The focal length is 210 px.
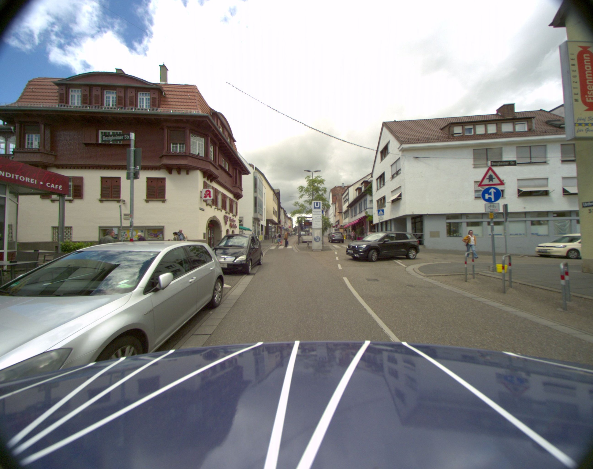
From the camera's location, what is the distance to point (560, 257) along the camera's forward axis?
1355cm

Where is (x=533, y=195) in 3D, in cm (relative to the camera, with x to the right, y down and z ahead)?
(2323, -404, 2052)

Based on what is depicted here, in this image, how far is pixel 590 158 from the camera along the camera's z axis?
256 inches

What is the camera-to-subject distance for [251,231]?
86.7 ft

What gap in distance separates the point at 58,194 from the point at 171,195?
6.85 meters

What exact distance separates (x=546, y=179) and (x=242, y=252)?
2450 centimetres

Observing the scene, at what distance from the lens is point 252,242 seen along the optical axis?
32.1 ft

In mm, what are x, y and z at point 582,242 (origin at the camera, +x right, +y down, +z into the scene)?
(9149, 178, 6687)

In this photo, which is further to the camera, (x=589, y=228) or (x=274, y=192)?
(x=274, y=192)

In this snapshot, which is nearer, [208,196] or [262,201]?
[208,196]

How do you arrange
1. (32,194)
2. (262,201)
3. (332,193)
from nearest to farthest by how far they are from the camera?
1. (32,194)
2. (262,201)
3. (332,193)

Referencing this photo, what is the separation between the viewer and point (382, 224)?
24.6m

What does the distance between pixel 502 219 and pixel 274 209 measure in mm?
37769

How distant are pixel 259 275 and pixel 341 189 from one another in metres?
65.0

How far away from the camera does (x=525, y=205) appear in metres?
17.0

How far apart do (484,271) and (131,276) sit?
11225 millimetres

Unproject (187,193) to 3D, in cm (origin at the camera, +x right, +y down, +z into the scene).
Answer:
(-765, -299, 1443)

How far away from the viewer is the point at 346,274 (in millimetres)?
8330

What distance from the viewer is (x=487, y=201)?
7.39 meters

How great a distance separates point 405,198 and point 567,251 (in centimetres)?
1027

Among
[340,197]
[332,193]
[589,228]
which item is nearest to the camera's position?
[589,228]

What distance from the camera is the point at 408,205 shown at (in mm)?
17897

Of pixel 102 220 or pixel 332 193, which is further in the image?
pixel 332 193
